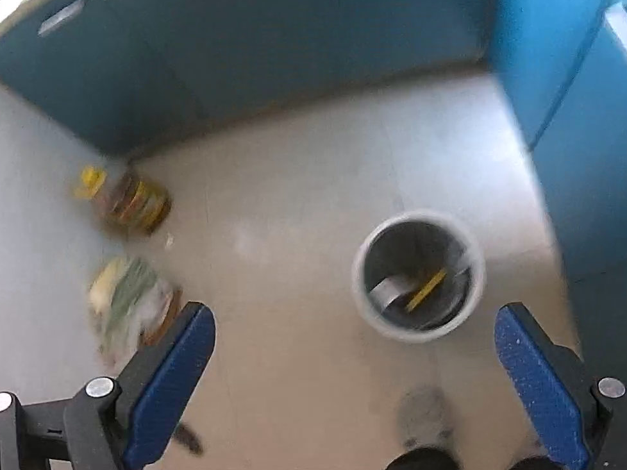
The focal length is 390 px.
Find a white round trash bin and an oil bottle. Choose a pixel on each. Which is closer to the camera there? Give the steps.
White round trash bin: pixel (418, 276), depth ~ 85.1 cm
Oil bottle: pixel (129, 201), depth ~ 96.4 cm
Comparison: 85.1 < 96.4
Answer: white round trash bin
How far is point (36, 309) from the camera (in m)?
0.673
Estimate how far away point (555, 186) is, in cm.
75.4
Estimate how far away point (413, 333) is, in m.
0.689
